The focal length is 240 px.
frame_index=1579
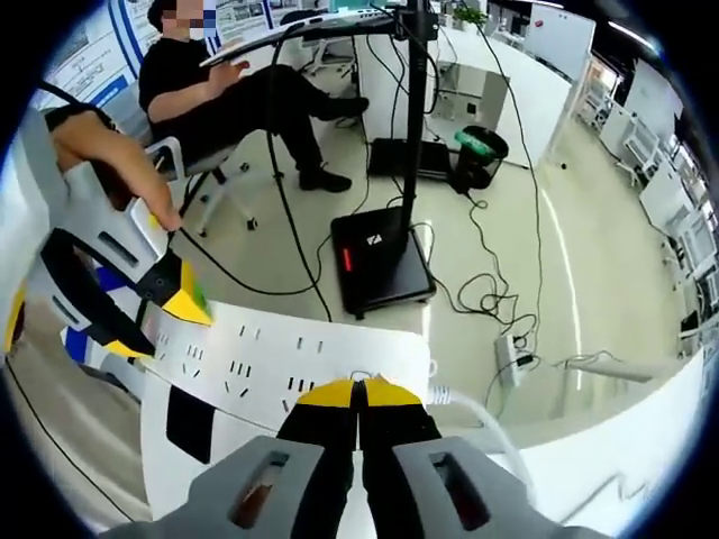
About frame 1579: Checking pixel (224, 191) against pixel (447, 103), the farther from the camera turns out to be pixel (447, 103).
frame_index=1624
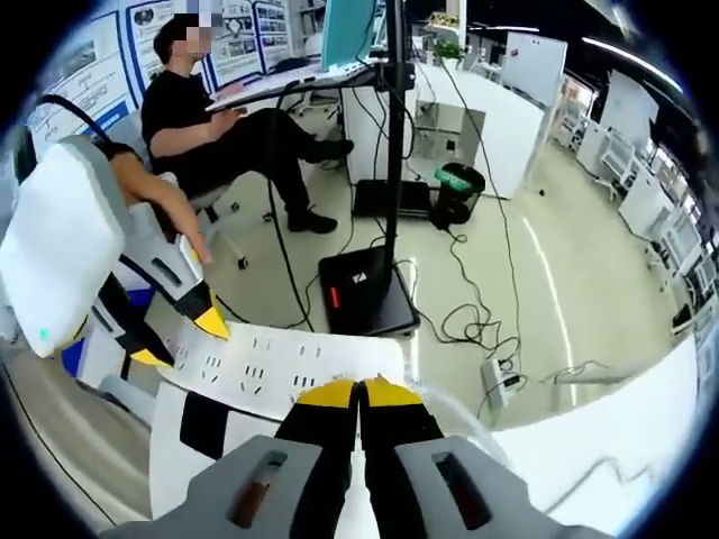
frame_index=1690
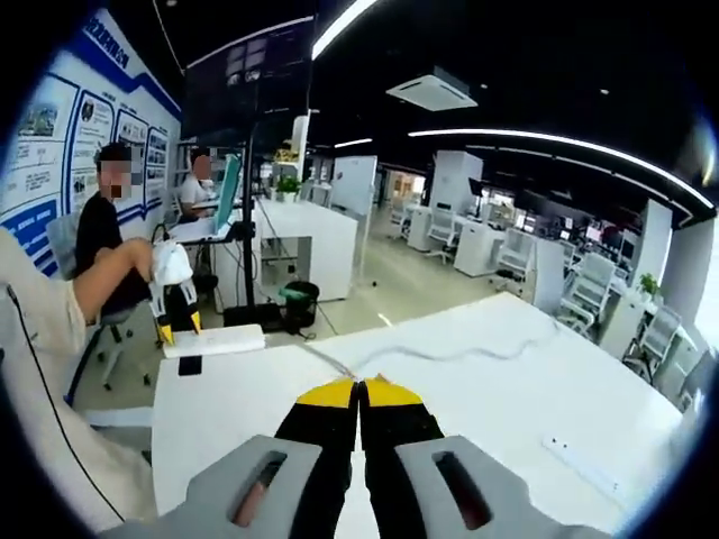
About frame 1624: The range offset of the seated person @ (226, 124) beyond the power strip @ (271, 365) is 266 mm.
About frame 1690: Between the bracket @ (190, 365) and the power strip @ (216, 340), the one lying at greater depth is the power strip.
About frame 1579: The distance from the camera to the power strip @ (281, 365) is 125 mm.
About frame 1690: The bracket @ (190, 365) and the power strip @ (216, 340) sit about 80 mm from each other.
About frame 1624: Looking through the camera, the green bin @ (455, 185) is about 1032 mm away.
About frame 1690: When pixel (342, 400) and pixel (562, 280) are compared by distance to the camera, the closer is pixel (342, 400).
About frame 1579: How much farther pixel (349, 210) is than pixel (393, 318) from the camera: 236 mm.
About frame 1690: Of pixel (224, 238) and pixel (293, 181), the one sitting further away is pixel (293, 181).
